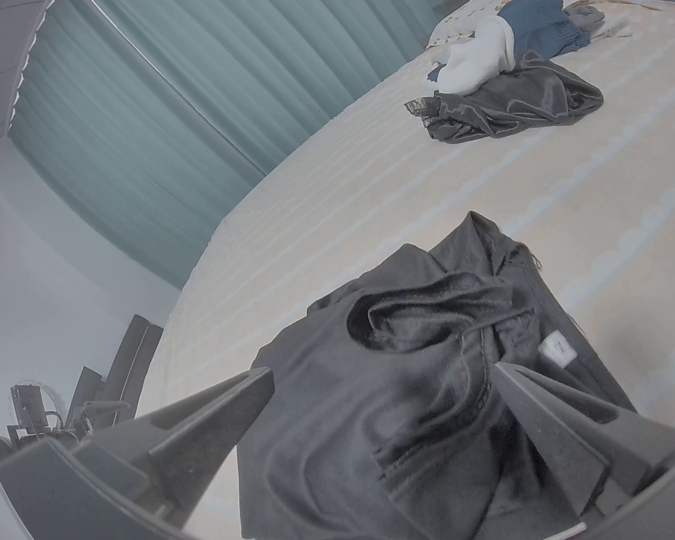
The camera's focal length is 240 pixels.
* **viewer distance to the spot at pixel (355, 346):** 188 millimetres
* **farthest of the spot at pixel (545, 188) and the spot at pixel (527, 356):** the spot at pixel (545, 188)
* **farther-by the spot at pixel (192, 232) vs the spot at pixel (428, 114):** 1620 millimetres
* **line length the spot at pixel (192, 232) to the spot at pixel (428, 114):** 2119 millimetres
* **distance camera to the spot at pixel (337, 244):** 334 millimetres
